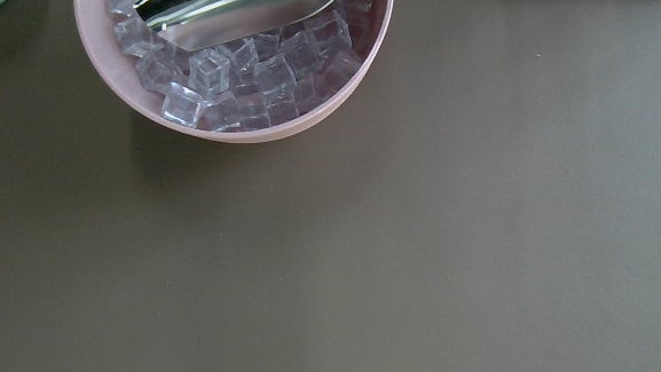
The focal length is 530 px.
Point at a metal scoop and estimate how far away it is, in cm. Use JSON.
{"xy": [197, 8], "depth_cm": 33.5}
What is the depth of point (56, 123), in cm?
41.5
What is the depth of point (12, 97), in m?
0.418
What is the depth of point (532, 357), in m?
0.393
